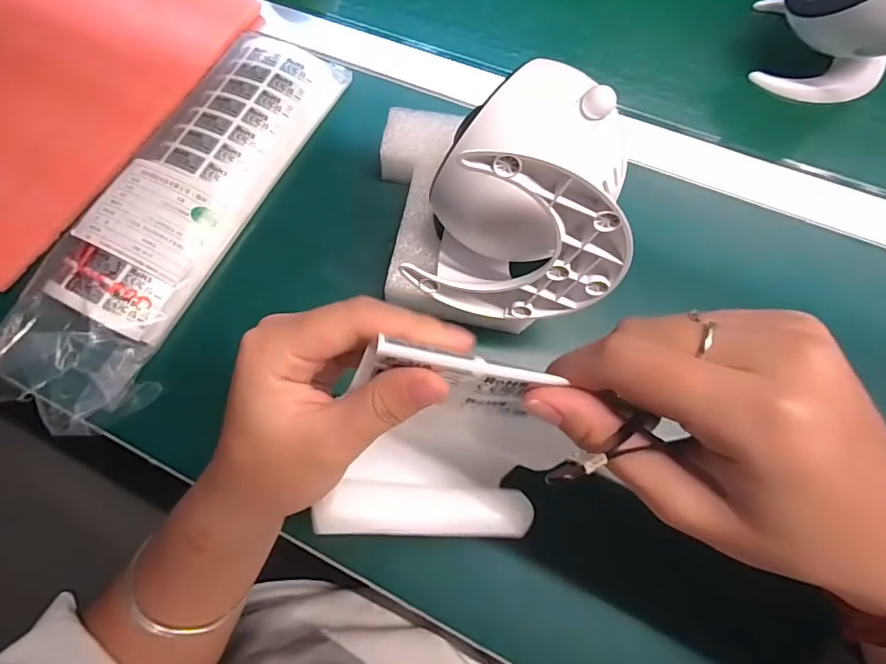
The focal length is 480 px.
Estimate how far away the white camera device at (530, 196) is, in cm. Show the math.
Opposite edges: (519, 67), (519, 332)
Real size ≈ 14.9 cm
Size in the image = 332 - 67 = 265 px
Depth = focal length · real size / size in the image = 480 · 14.9 / 265 = 27.0 cm
